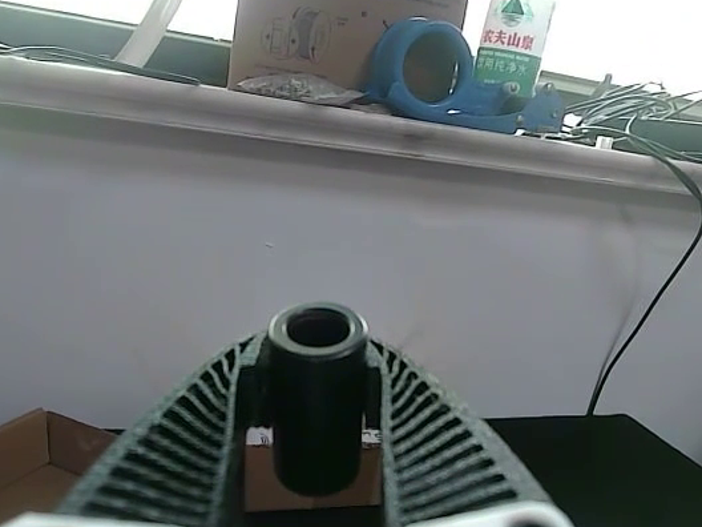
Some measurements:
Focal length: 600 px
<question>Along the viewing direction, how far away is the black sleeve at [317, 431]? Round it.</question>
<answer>13 cm</answer>
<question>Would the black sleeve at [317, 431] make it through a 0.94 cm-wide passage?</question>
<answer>nope</answer>
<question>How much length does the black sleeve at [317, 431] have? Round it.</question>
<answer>4 cm</answer>
